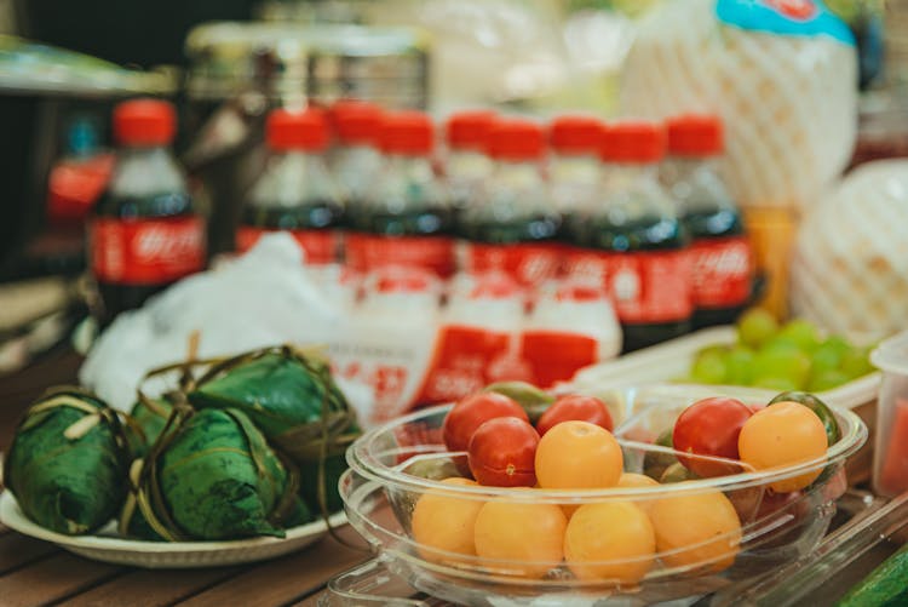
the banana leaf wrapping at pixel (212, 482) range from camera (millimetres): 582
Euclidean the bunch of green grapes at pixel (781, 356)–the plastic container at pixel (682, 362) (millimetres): 70
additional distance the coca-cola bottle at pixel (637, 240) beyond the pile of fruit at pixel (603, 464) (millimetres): 265
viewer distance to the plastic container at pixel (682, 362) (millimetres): 782
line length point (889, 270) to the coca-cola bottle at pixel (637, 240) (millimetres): 142
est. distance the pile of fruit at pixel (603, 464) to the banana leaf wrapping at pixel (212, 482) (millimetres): 146
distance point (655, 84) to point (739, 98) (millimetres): 52
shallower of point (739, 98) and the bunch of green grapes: bunch of green grapes
